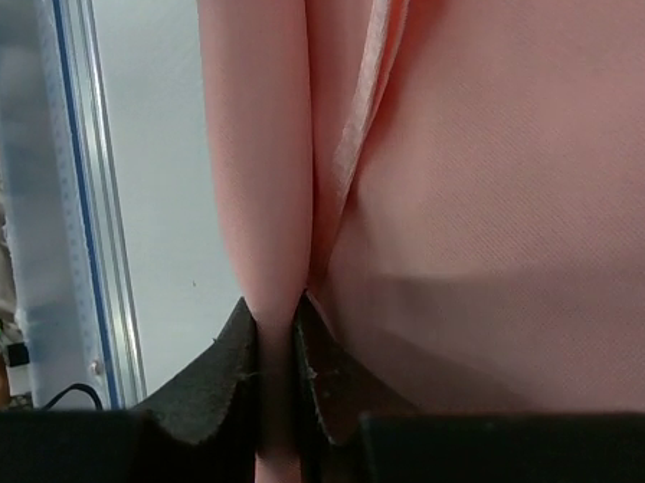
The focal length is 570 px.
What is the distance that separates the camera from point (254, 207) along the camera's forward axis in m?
0.13

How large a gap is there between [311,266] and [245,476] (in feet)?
0.18

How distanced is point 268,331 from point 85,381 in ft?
1.12

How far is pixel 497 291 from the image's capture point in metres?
0.10

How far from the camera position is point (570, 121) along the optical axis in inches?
3.42

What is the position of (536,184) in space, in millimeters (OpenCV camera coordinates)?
(34, -9, 93)

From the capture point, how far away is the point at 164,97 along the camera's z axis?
22.3 centimetres

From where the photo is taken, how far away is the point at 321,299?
14.4cm

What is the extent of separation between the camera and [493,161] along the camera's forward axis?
0.324ft

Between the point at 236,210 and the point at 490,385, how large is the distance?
0.07 meters

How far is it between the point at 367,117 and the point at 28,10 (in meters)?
0.45

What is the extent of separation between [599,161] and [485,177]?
0.065 feet

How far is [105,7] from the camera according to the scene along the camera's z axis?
274mm

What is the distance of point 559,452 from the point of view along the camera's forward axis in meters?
0.03

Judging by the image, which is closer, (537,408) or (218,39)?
(537,408)

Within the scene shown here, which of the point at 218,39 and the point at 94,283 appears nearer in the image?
the point at 218,39

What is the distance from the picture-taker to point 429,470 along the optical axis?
0.04 meters

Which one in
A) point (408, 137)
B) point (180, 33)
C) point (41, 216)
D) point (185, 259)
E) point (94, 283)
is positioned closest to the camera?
point (408, 137)

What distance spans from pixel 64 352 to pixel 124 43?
33.2cm

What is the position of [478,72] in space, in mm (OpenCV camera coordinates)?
(27, -29, 99)

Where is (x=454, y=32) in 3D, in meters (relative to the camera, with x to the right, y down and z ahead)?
(0.023, -0.038, 0.102)

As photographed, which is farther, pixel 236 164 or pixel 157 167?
pixel 157 167

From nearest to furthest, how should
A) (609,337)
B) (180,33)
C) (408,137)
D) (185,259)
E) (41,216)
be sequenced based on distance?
(609,337) < (408,137) < (180,33) < (185,259) < (41,216)
